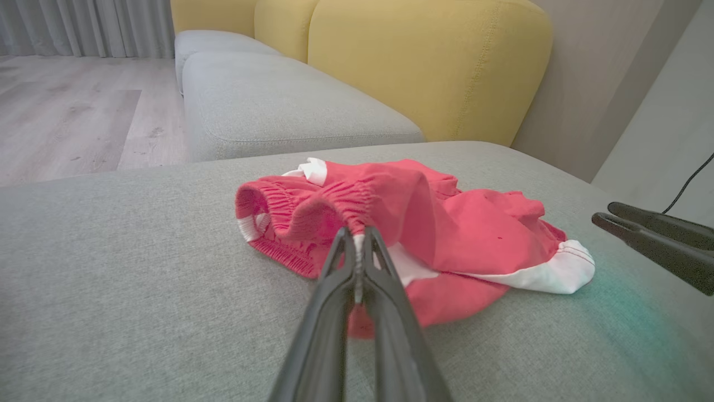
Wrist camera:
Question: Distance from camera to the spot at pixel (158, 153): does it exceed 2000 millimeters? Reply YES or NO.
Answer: NO.

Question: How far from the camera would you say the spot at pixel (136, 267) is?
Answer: I'd estimate 187 millimeters.

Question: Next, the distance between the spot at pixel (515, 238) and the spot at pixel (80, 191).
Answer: Roughly 412 millimeters in a straight line.

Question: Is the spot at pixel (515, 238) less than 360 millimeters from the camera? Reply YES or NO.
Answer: YES.

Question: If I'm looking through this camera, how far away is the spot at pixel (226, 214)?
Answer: It's roughly 249 millimeters from the lens.

